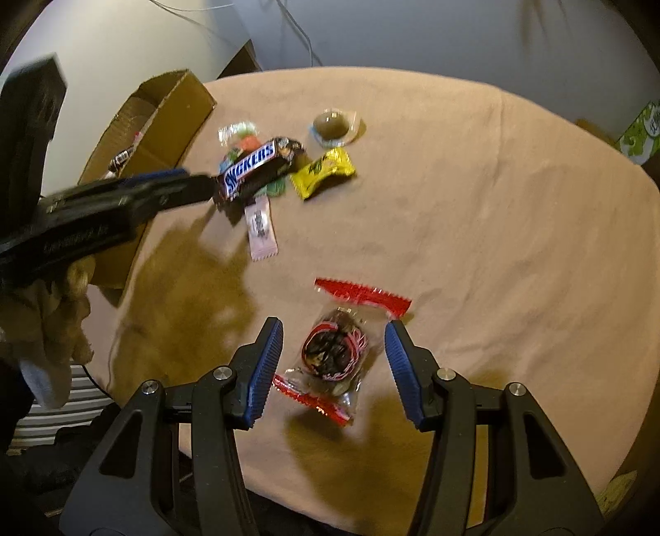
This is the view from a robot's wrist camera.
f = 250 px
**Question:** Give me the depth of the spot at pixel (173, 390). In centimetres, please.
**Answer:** ~6.3 cm.

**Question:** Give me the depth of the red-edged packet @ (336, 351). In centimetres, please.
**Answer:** ~12.8 cm.

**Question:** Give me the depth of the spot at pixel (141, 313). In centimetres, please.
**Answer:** ~20.0 cm.

